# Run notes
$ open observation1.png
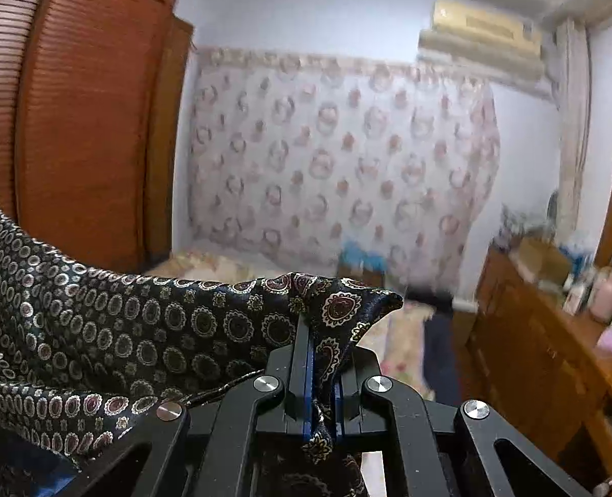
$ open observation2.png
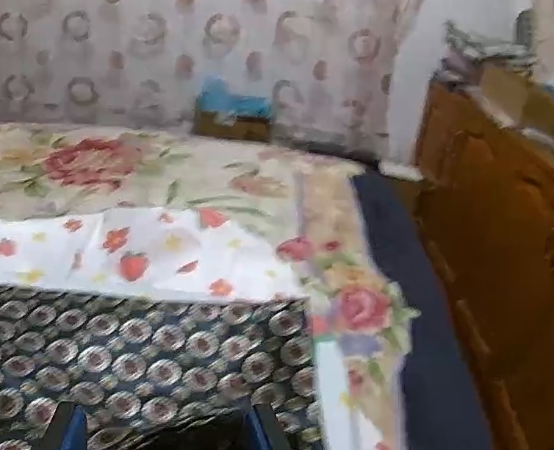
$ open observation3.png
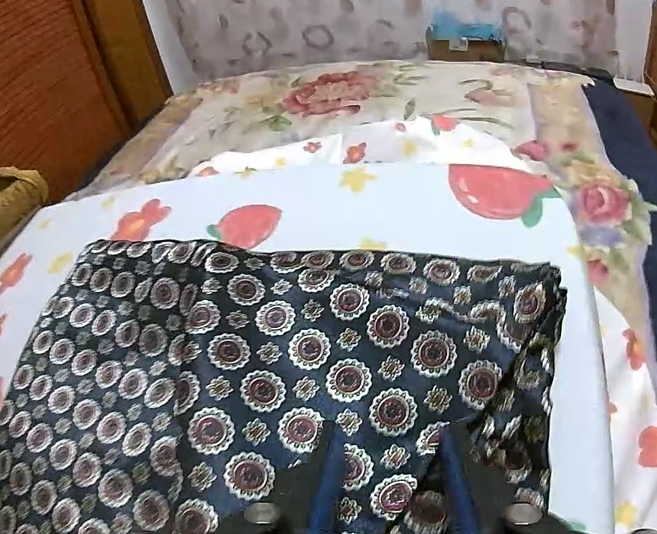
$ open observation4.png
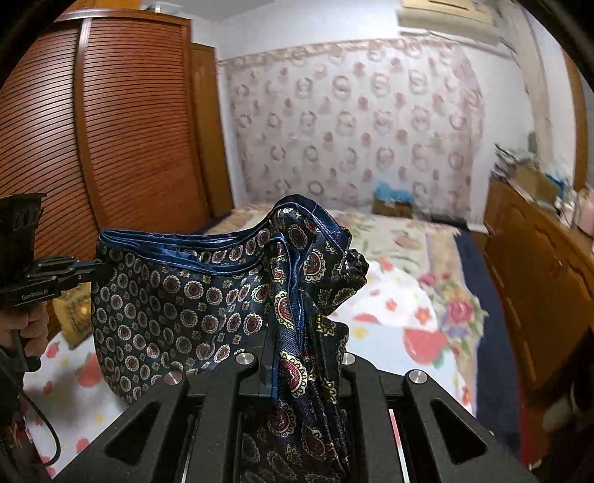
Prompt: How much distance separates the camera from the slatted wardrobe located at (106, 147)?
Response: Looks like 0.67 m.

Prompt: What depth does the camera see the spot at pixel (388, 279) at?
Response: Somewhere near 0.84 m.

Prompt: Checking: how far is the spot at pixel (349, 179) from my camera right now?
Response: About 1.97 m from the camera.

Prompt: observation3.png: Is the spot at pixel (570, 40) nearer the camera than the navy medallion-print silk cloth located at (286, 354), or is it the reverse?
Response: That would be the navy medallion-print silk cloth located at (286, 354).

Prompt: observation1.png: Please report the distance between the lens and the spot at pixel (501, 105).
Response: 1.63 m.

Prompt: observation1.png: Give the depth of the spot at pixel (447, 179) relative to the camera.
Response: The depth is 1.87 m.

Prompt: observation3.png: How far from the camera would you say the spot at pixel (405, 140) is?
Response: The depth is 0.72 m.

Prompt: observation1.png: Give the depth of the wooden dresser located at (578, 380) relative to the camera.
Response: 0.76 m.

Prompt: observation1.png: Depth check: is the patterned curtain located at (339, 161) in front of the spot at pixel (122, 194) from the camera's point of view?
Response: no

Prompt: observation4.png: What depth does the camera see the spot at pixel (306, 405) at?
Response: It's 0.08 m away.

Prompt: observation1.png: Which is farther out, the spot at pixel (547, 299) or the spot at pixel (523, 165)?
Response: I think the spot at pixel (523, 165).

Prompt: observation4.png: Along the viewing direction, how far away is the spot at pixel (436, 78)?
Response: That's 1.27 m.

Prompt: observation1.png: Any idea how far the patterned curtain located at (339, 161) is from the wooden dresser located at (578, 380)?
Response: I get 1.82 m.

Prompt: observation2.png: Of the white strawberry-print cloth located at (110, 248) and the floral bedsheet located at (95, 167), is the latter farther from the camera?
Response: yes

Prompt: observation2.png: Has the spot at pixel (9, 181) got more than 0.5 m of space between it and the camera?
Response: yes

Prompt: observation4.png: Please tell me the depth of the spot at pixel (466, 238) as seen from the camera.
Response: Somewhere near 1.20 m.

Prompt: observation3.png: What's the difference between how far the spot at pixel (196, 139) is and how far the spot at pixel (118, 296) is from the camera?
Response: Something like 0.85 m.

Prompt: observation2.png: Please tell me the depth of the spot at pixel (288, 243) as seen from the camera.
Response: Roughly 1.00 m.

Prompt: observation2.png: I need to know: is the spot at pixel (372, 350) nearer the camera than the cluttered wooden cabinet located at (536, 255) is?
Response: yes

